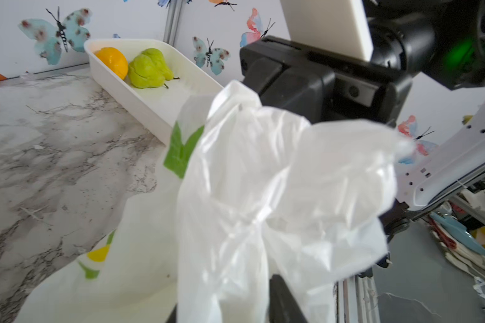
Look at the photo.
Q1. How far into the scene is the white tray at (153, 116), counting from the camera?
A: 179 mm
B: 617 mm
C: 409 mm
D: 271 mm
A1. C

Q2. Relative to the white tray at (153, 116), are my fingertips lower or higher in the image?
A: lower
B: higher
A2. A

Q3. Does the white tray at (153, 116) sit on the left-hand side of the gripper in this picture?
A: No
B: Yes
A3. B

